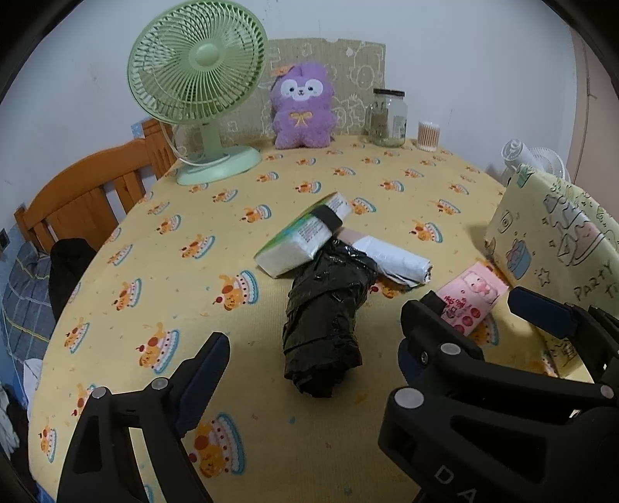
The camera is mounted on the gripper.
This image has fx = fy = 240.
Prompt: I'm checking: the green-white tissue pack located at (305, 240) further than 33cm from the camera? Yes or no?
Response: no

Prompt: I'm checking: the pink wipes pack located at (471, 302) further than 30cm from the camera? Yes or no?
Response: no

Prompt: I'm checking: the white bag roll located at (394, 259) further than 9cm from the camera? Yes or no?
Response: yes

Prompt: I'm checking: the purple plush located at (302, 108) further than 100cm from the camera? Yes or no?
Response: no

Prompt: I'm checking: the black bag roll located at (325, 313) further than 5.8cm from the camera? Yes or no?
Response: yes

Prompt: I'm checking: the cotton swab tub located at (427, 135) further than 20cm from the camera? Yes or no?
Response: yes

